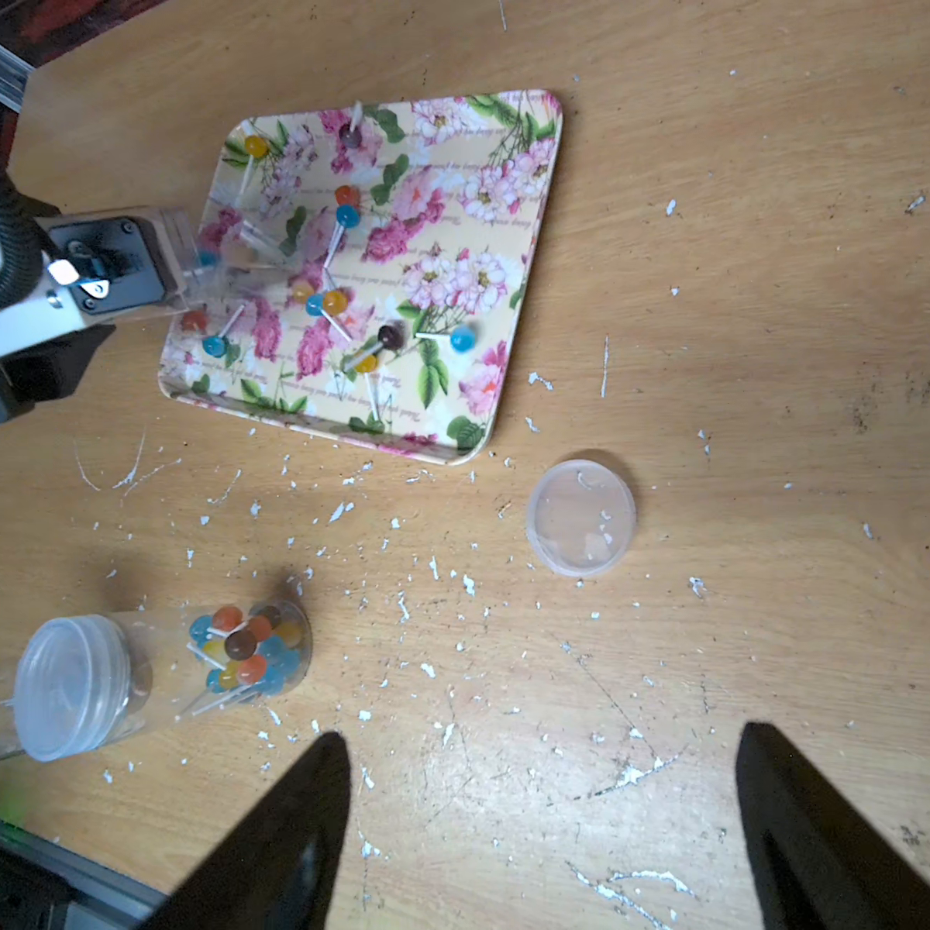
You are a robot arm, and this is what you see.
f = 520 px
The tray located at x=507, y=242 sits 27.6 centimeters from the gripper's fingertips.
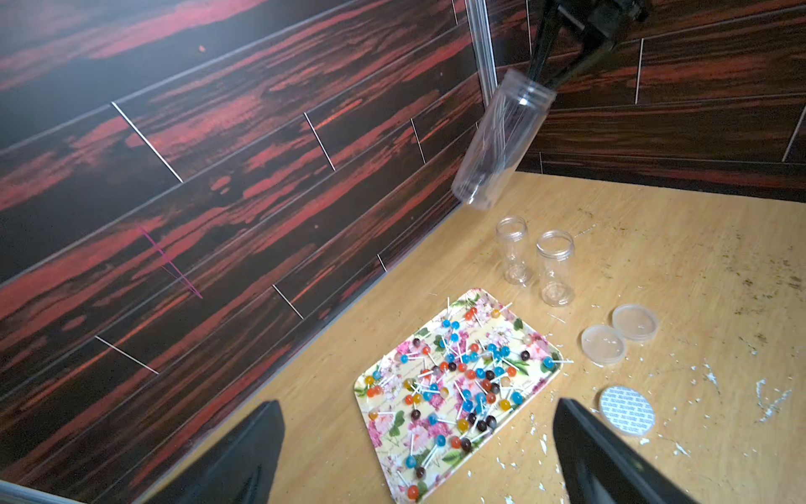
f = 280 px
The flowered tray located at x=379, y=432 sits 39.8 centimeters from the gripper's fingertips.
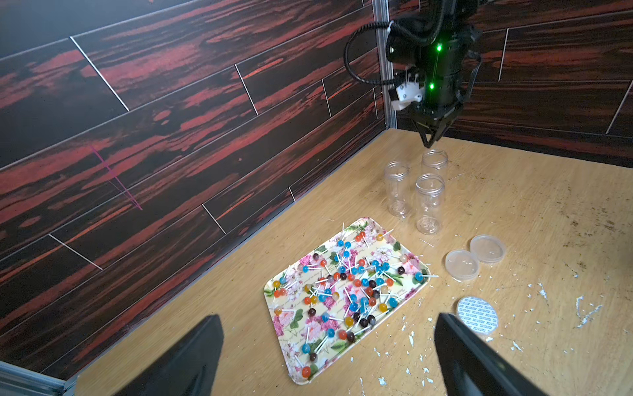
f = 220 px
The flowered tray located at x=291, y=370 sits 34.9 centimeters from the gripper's fingertips.
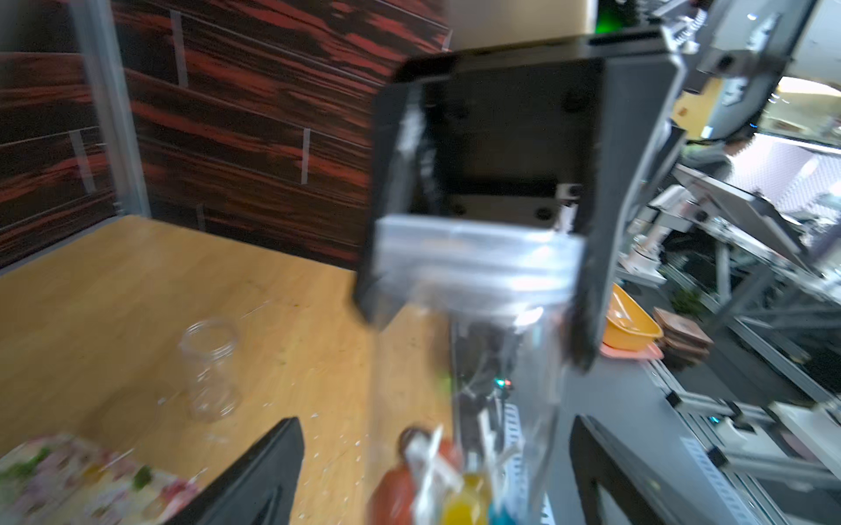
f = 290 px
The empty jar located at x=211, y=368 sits 34.3 centimeters from the gripper's fingertips.
